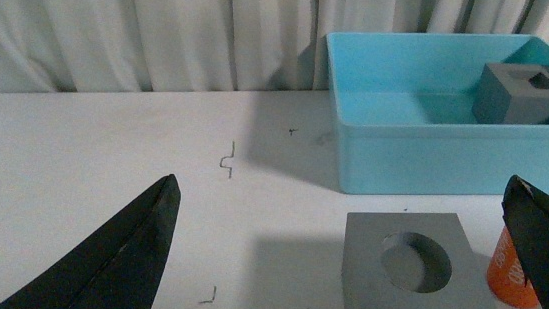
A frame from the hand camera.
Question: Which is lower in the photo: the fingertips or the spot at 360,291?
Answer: In the photo, the spot at 360,291 appears lower than the fingertips.

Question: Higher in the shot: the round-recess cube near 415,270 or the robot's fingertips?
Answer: In the shot, the robot's fingertips appear higher than the round-recess cube near 415,270.

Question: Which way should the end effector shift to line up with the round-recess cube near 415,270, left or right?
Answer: My answer: right.

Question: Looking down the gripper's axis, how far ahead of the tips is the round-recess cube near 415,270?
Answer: 11.3 cm or so.

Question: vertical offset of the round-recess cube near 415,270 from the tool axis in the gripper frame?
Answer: Jog 19.0 cm down.

